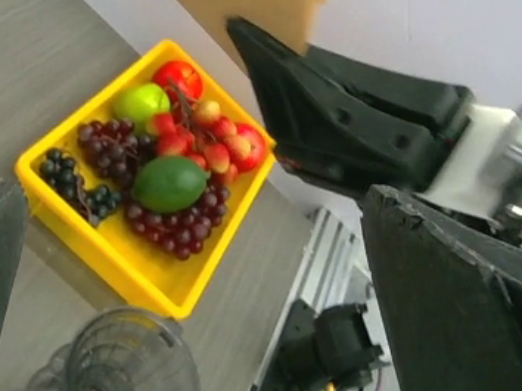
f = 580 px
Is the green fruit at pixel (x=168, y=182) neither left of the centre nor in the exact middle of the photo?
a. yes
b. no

b.

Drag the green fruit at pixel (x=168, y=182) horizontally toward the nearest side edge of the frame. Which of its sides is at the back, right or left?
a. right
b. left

a.

